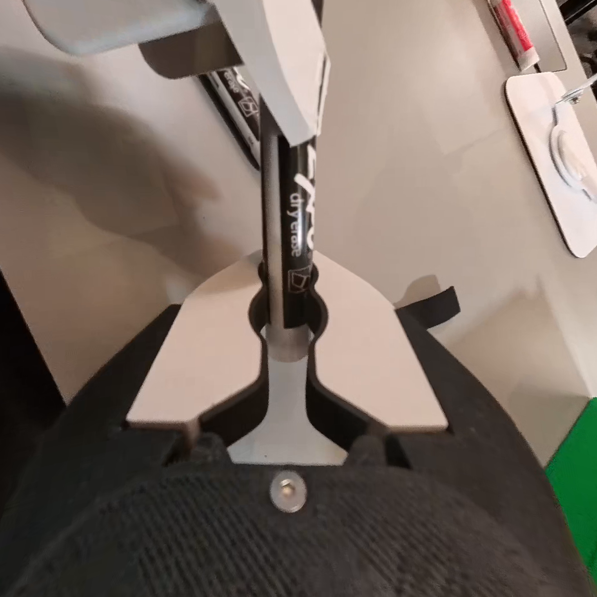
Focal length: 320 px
(1) What's the distance from my viewpoint to the metal clip at <561, 160>?
A: 18.1 cm
B: 37.1 cm
Solution: B: 37.1 cm
(2) Is the red marker at <508, 14> set back farther from the camera than the spot at <129, 487>?
A: No
B: Yes
Solution: B: Yes
(3) Determine the additional camera distance of the spot at <384, 54> over the spot at <239, 97>.
A: 5.0 cm
B: 8.9 cm
C: 28.8 cm
D: 16.0 cm
Solution: B: 8.9 cm
(4) How much is the distance from the red marker at <508, 14> to the metal clip at <561, 160>?
A: 32.3 cm
B: 18.3 cm
Solution: B: 18.3 cm
(5) which one closer to camera, the spot at <341, 425> or the spot at <171, 73>?
A: the spot at <171, 73>
B: the spot at <341, 425>
Solution: B: the spot at <341, 425>
